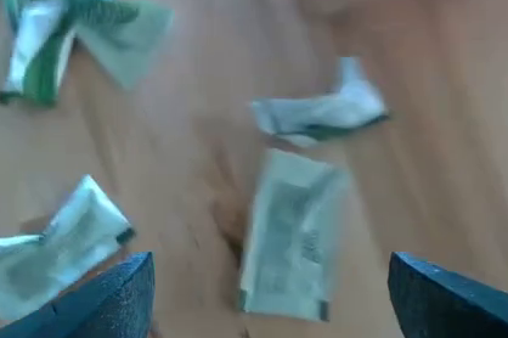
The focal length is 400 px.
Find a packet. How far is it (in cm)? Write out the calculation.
Position in the image: (288, 275)
Edge pixels: (282, 314), (305, 158)
Span in the image = √((305 - 282)² + (314 - 158)²) = 158 px
True span ≈ 6.0 cm
Distance from the camera = focal length × true span / span in the image = 400 × 6.0 / 158 = 15.2 cm
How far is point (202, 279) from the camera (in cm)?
15.2
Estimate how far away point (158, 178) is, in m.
0.155
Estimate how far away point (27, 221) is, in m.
0.157
